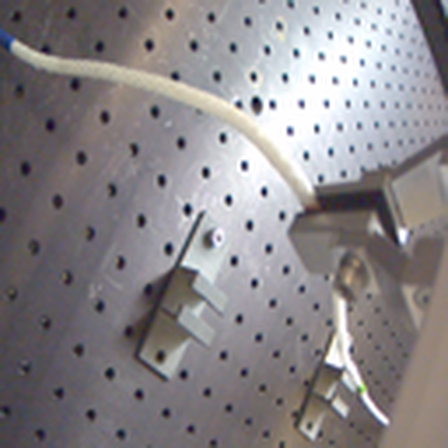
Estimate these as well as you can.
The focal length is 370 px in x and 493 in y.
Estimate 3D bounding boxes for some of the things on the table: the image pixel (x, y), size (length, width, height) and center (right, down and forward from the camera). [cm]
1. gray metal bracket: [176, 320], [8.6, 3.2, 2.9], [-2.0, 3.8, 24.1] cm

